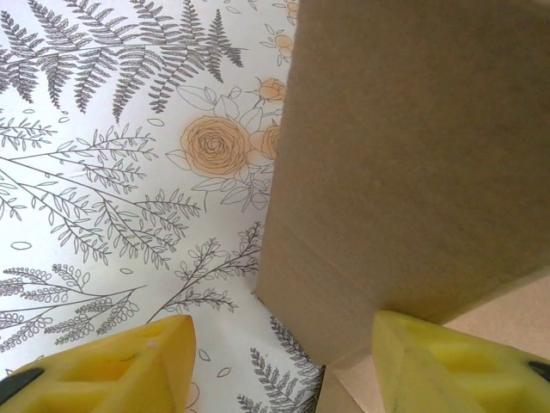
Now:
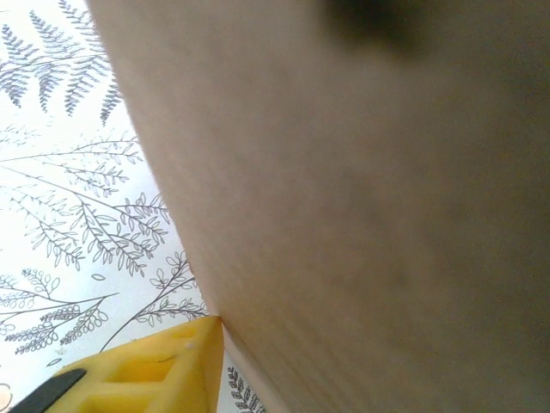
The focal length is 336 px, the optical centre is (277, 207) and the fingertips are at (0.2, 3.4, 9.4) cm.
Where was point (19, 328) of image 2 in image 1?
[56, 320]
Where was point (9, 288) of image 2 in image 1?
[42, 284]
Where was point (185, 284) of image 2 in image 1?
[207, 275]
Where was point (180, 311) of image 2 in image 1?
[204, 299]
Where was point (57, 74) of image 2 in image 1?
[65, 67]
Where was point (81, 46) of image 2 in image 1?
[86, 37]
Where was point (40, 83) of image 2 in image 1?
[49, 76]
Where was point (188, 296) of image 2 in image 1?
[211, 286]
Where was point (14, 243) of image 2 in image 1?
[42, 240]
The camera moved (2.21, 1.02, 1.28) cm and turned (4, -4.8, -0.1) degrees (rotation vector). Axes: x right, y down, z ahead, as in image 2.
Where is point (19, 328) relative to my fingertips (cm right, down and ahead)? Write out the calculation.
Match in image 1: (56, 320)
Lens distortion: small
With the camera's turn undone = (56, 320) rotated by (-4, 4.8, 0.1) degrees = (89, 340)
Disparity in x = 89 − 19 = 70 px
Pixels from centre = 89 − 277 = -188 px
Depth = (focal length × move right − pixels from centre × move ahead) ÷ disparity = (336 × 2.21 − (-188) × 1.28) ÷ 70 = (742.56 − (-240.64)) ÷ 70 = 983.2 ÷ 70 = 14.0 cm
Right of the camera ≈ -10.9 cm
Down from the camera ≈ 5.2 cm
From the fingertips = (right, down, depth) − fingertips = (-10.9, 5.2, 14.0) − (0.2, 3.4, 9.4) = (-11.1, 1.8, 4.6) cm
Would closing now pinch that exact spot? no
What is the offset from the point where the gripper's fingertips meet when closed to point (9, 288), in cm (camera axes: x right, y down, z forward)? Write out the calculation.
Match in image 1: (42, 284)
Lens distortion: small
With the camera's turn undone = (42, 284) rotated by (-4, 4.8, 0.1) degrees = (78, 304)
Disparity in x = 78 − 9 = 69 px
Pixels from centre = 78 − 277 = -199 px
Depth = (focal length × move right − pixels from centre × move ahead) ÷ disparity = (336 × 2.21 − (-199) × 1.28) ÷ 69 = (742.56 − (-254.72)) ÷ 69 = 997.28 ÷ 69 = 14.5 cm
Right of the camera ≈ -11.7 cm
Down from the camera ≈ 3.6 cm
From the fingertips = (right, down, depth) − fingertips = (-11.7, 3.6, 14.5) − (0.2, 3.4, 9.4) = (-11.9, 0.2, 5.1) cm
Would closing now pinch that exact spot? no
